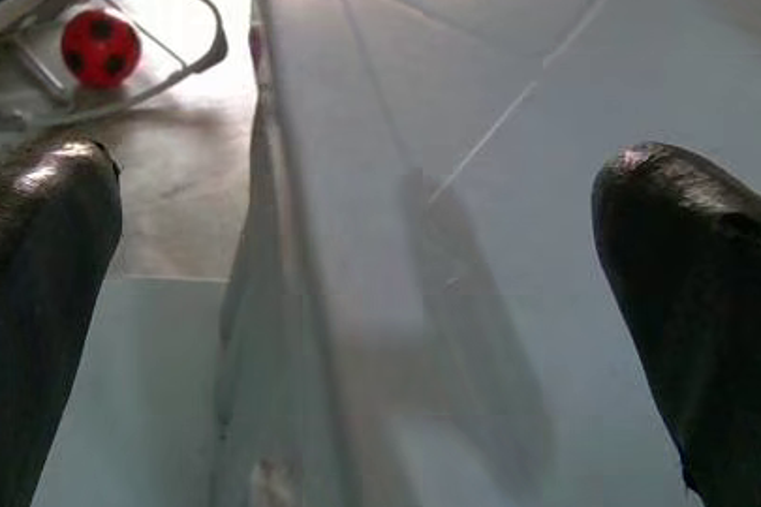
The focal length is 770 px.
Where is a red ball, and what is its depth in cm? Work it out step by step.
Position in the image: (100, 49)
Edge pixels: (70, 19), (127, 76)
Span in pixels = sqrt((127 - 70)^2 + (76 - 19)^2) = 81 px
Actual span ≈ 14.2 cm
Depth = focal length * actual span / span in pixels = 770 * 14.2 / 81 = 135.0 cm
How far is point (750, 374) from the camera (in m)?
0.070
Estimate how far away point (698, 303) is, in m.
0.078
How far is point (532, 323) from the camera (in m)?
0.172
